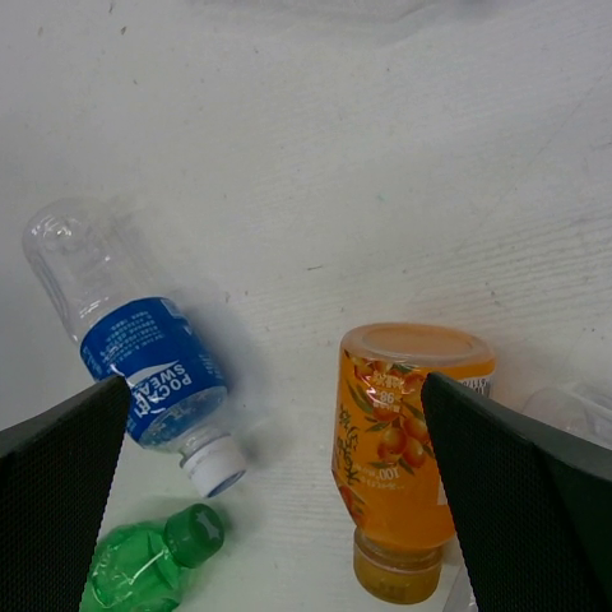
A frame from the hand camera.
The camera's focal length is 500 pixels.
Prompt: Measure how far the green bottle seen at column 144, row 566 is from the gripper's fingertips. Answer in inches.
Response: about 8.8 inches

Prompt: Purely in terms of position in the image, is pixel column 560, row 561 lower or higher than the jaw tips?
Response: lower

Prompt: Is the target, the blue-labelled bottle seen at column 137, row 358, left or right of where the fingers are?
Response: left

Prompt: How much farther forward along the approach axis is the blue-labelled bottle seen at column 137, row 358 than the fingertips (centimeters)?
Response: about 7.4 centimeters

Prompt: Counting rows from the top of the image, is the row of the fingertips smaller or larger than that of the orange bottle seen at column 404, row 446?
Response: smaller

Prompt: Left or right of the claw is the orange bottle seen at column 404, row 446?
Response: right

